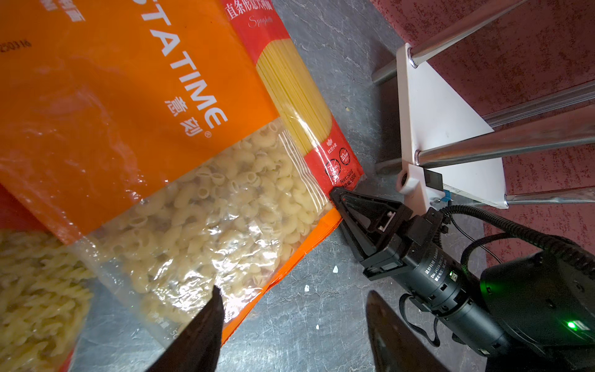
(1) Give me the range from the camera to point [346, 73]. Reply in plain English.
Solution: About 33.4 centimeters.
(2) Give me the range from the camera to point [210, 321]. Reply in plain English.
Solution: About 7.9 centimeters.
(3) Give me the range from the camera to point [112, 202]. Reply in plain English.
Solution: About 12.7 centimeters.
